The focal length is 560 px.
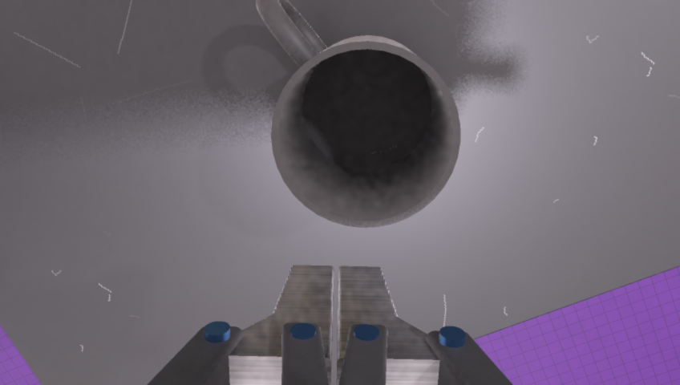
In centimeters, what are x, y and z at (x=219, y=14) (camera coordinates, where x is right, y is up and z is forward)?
(-6.5, 9.5, 29.7)

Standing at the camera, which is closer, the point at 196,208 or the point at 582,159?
the point at 582,159

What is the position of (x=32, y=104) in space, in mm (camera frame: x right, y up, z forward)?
(-176, 50, 318)

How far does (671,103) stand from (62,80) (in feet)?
1.10

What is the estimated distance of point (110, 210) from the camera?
0.33 meters

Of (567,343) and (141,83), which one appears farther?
(567,343)

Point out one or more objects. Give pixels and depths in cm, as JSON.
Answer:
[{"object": "mug", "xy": [359, 124], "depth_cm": 30.7}]

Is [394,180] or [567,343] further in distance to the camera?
[567,343]

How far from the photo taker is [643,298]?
3.790 ft

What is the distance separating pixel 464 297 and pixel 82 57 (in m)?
0.26

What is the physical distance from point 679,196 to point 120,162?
0.32 metres

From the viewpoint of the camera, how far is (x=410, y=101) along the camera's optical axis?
30.1 cm

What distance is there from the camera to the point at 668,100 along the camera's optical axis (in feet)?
0.98

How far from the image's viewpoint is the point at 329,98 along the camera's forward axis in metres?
0.30

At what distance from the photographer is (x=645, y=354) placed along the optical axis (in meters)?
1.19

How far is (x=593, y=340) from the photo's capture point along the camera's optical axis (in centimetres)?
119.0

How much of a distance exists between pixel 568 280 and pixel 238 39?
0.24 metres

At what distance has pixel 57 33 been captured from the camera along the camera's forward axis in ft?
1.00
